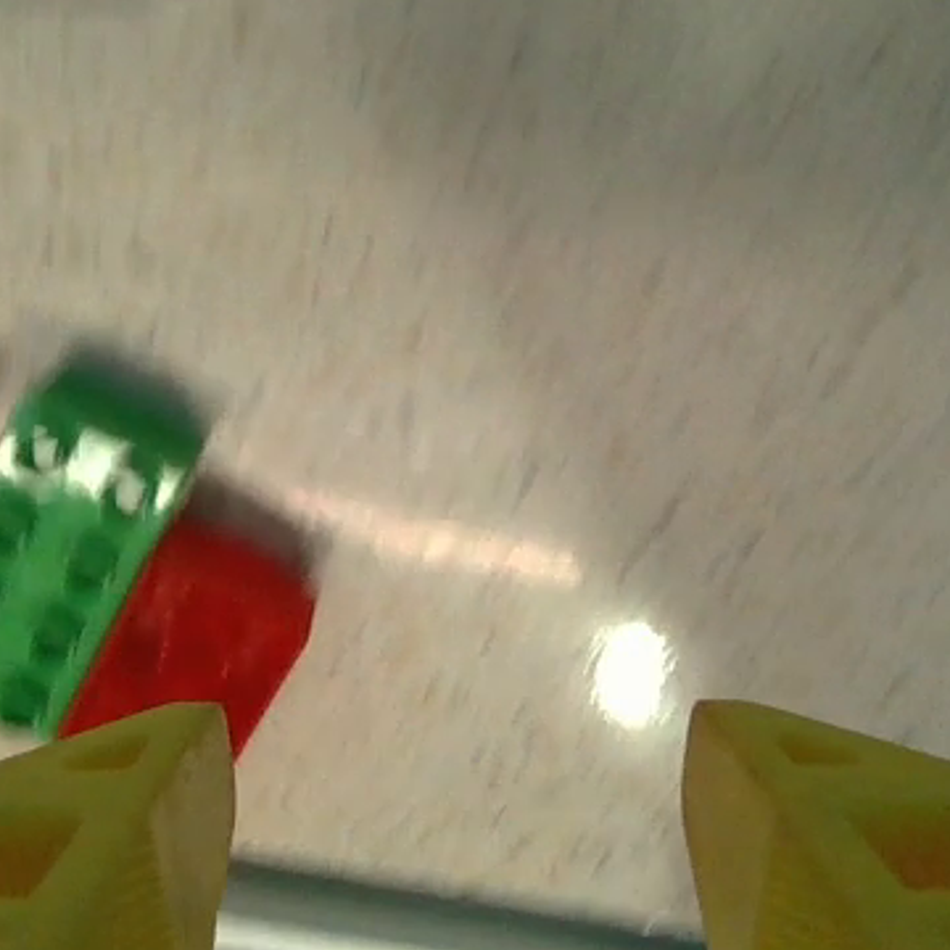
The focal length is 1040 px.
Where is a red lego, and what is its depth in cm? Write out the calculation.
Pixel: (222, 647)
Edge pixels: (119, 615), (272, 698)
Apparent size = √((272 - 119)² + (698 - 615)²) = 174 px
Real size ≈ 3.2 cm
Depth = focal length × real size / apparent size = 1040 × 3.2 / 174 = 19.1 cm
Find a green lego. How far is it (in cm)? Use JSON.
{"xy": [46, 534], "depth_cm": 18.3}
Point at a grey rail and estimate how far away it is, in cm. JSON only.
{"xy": [439, 930], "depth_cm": 22.8}
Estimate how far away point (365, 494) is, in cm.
20.0
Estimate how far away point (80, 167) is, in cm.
18.2
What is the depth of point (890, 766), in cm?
7.6
